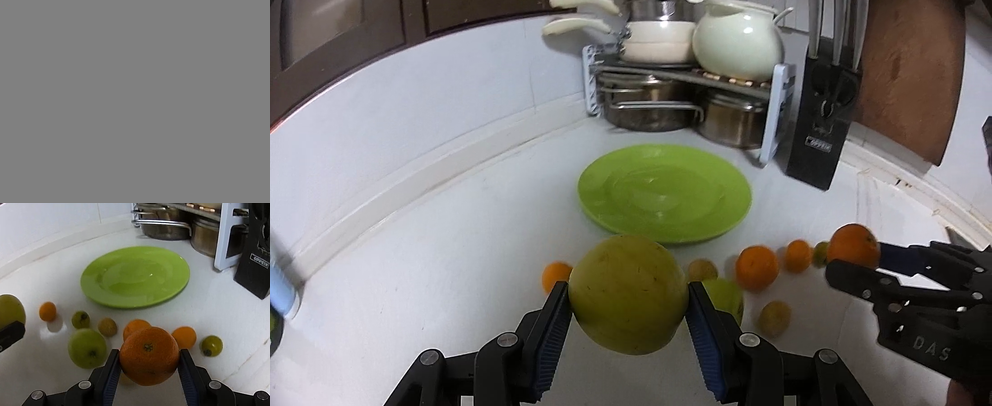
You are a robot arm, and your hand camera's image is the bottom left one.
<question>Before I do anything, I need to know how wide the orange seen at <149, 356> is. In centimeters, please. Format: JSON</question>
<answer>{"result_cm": 3.9}</answer>
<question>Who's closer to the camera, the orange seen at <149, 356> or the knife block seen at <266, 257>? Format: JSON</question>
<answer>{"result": "orange"}</answer>
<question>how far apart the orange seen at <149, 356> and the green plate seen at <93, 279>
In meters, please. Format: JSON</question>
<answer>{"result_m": 0.264}</answer>
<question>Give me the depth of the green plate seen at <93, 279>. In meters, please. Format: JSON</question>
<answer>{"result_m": 0.321}</answer>
